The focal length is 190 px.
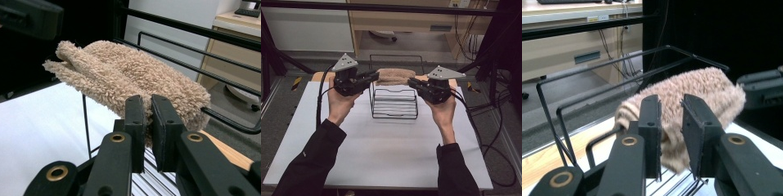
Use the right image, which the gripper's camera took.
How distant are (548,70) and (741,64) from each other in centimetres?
129.8

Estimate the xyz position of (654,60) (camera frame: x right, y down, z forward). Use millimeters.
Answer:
(17, -293, 1500)

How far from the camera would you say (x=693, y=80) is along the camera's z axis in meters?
0.20

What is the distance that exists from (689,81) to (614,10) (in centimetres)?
140.6

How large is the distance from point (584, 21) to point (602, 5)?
19.8 cm

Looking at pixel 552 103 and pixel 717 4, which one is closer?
pixel 717 4

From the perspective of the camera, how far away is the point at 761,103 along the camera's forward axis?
171mm

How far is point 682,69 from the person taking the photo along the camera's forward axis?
1.53 meters

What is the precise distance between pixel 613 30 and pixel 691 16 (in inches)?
23.96

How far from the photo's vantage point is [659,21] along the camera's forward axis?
1357 millimetres

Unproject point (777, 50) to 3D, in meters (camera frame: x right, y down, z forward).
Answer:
(0.691, -0.261, 1.060)

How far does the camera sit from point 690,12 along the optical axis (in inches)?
54.70

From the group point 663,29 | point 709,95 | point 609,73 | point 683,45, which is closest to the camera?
point 709,95

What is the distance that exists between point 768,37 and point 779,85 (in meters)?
1.11

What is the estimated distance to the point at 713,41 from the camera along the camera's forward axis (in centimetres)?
134.0

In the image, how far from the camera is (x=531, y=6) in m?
1.17

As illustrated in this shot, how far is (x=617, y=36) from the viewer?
1.56 metres

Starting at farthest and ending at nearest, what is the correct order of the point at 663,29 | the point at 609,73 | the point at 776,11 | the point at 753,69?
the point at 609,73 > the point at 663,29 > the point at 753,69 > the point at 776,11

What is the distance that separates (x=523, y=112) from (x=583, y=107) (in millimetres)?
441

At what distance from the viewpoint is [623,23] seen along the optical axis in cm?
116.0

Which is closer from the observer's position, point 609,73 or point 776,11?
point 776,11

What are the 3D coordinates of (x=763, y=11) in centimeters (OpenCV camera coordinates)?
(60.8, -46.9, 104.5)

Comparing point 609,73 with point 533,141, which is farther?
point 609,73
